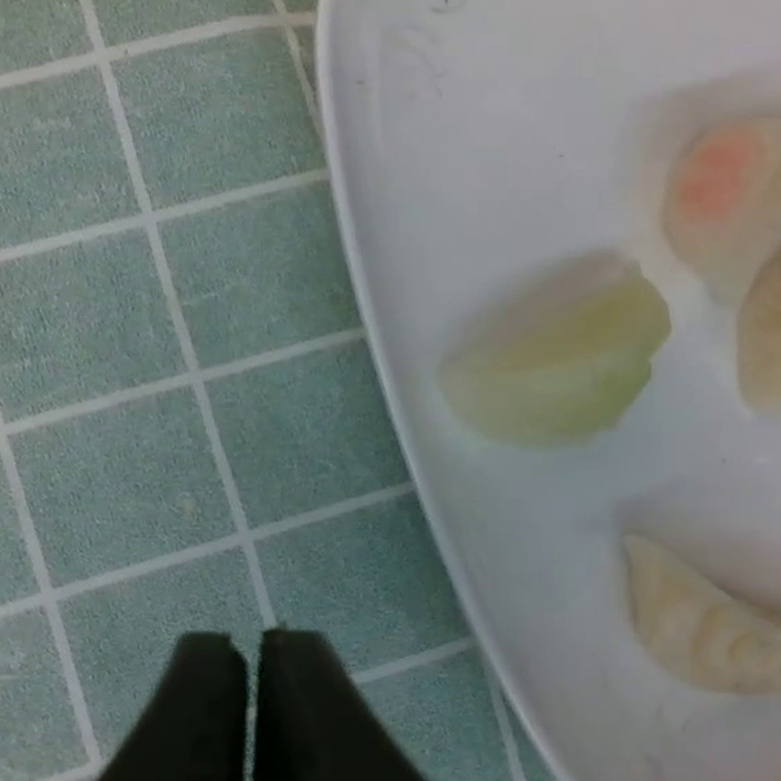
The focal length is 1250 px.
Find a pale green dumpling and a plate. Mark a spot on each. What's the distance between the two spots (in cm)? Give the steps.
Pale green dumpling: at (543, 379), depth ≈ 29.5 cm
Plate: at (556, 29), depth ≈ 31.4 cm
Gap in the image plane ≈ 8.9 cm
Depth gap = 31.4 - 29.5 = 1.9 cm
Straight-line distance = √(gap in the image plane² + depth gap²) = √(8.9² + 1.9²) = 9.1 cm
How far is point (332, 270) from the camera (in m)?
0.302
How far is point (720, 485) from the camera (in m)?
0.308
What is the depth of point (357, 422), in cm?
29.8
